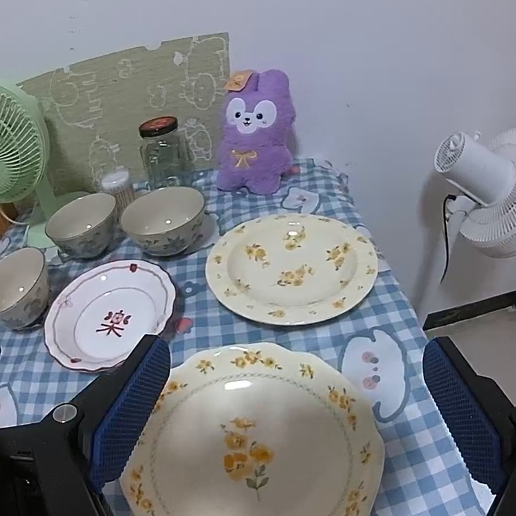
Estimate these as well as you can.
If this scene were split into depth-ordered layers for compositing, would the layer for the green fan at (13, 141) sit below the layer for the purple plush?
no
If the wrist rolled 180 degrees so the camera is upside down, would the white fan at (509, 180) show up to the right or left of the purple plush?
left
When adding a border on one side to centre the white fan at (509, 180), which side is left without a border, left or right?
left
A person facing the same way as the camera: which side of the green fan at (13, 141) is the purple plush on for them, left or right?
right
